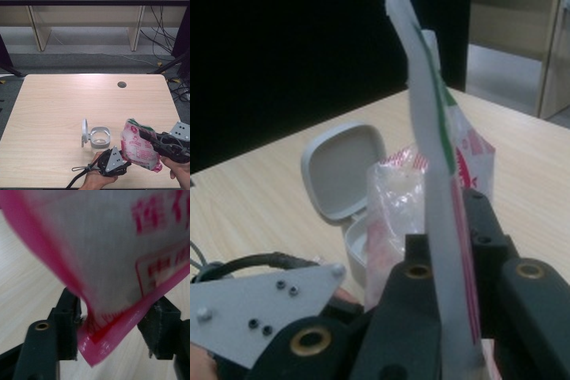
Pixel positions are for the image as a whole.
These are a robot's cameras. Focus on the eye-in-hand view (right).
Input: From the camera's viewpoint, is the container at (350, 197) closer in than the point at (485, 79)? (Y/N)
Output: Y
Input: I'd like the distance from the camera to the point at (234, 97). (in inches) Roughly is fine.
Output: about 39 inches
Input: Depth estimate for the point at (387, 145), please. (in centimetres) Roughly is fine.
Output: about 60 centimetres
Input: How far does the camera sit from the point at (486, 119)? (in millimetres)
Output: about 636 millimetres
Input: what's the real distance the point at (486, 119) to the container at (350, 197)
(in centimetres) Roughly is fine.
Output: about 43 centimetres
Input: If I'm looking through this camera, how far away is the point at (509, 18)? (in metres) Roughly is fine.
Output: about 1.71 metres
